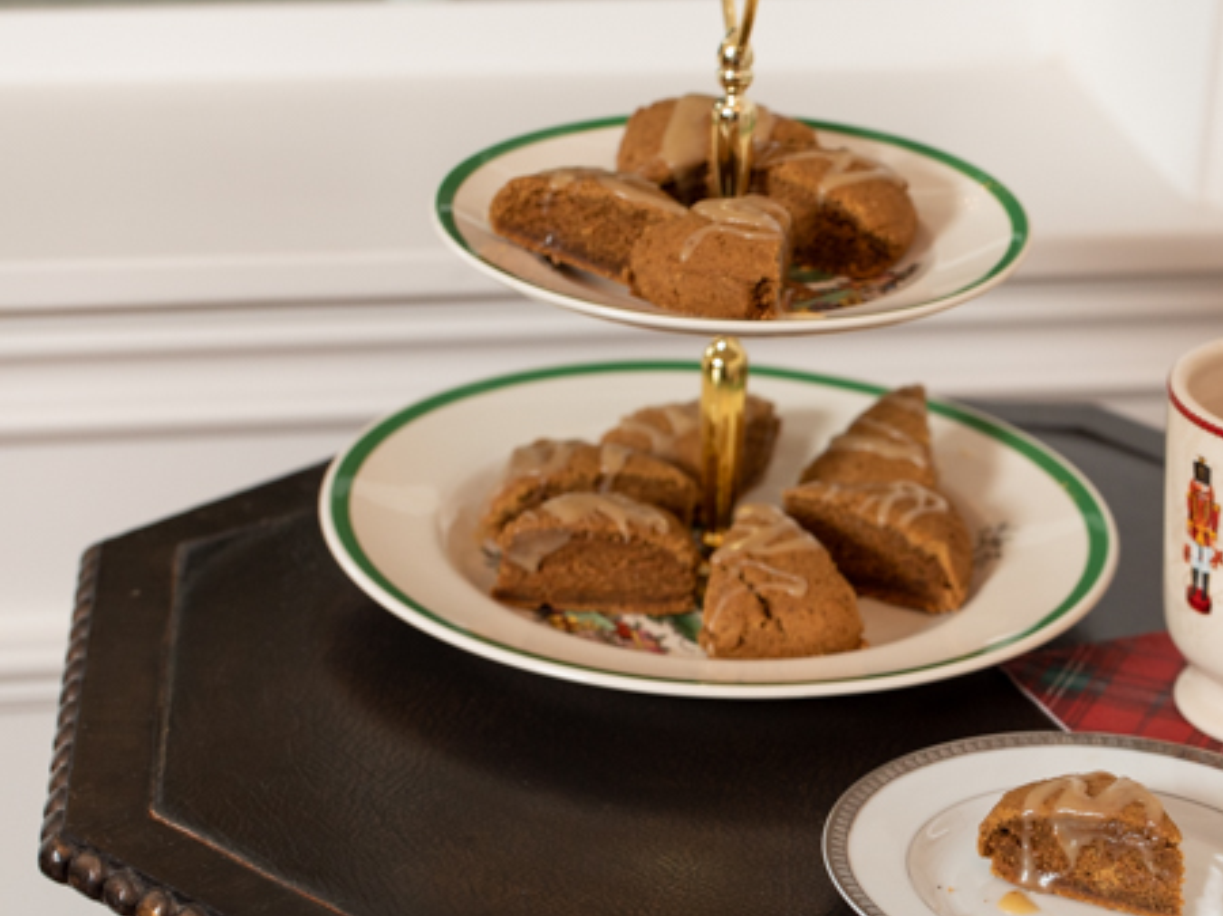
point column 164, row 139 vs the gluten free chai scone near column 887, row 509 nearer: the gluten free chai scone near column 887, row 509
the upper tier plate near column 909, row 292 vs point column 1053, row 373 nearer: the upper tier plate near column 909, row 292
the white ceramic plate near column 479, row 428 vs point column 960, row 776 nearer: point column 960, row 776
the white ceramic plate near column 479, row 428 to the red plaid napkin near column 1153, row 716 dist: 27 centimeters
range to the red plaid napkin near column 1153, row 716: 87 centimeters
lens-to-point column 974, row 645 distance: 87 centimeters
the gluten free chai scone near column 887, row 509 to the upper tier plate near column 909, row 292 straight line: 7 centimeters
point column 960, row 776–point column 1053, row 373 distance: 44 centimeters
